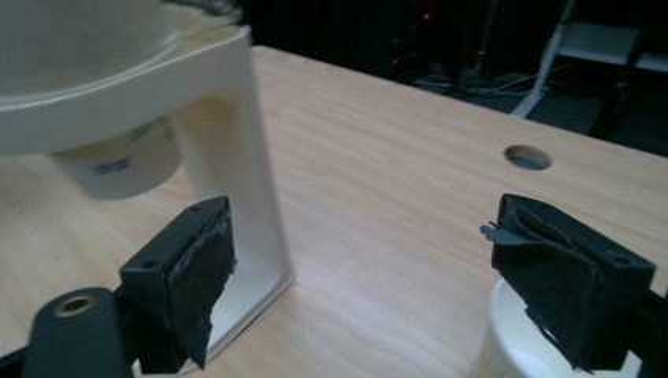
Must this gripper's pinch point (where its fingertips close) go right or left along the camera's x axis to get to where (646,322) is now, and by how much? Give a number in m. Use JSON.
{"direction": "right", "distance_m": 0.045}

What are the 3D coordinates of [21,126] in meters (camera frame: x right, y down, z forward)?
(-0.100, -0.020, 0.109)

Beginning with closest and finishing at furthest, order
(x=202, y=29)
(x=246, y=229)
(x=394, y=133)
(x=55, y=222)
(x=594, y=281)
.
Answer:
(x=594, y=281), (x=202, y=29), (x=246, y=229), (x=55, y=222), (x=394, y=133)

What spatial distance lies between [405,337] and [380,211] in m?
0.123

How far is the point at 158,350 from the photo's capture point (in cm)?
6.4

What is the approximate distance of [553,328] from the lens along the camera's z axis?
0.073 metres

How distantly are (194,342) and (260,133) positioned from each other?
0.423 ft

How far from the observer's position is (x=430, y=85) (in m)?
1.909

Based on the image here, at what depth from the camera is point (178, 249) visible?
0.068 m

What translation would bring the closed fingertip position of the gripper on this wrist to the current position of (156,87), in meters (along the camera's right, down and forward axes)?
(-0.075, -0.045, 0.016)

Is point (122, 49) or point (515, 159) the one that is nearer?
point (122, 49)

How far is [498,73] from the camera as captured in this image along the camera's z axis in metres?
2.091

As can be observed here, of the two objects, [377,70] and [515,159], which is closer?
[515,159]

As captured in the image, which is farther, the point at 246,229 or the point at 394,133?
the point at 394,133

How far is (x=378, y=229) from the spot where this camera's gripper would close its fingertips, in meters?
0.207

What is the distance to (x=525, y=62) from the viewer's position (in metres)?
2.019

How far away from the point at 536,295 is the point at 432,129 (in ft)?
1.252

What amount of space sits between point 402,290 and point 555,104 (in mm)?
1981

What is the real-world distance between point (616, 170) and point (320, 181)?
32.0cm

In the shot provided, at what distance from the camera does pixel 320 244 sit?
302 millimetres

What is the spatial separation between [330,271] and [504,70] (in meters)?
2.219

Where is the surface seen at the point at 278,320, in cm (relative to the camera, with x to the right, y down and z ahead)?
(-4.0, 9.6, 24.9)

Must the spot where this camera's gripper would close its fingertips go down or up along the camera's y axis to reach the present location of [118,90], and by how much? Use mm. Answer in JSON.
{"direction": "up", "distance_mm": 41}

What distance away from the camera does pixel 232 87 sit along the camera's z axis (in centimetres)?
15.6

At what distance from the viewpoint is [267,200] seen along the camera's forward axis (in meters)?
0.211

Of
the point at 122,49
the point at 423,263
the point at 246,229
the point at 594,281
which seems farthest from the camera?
the point at 423,263

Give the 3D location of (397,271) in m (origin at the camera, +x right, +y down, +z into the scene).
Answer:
(0.052, 0.068, 0.279)
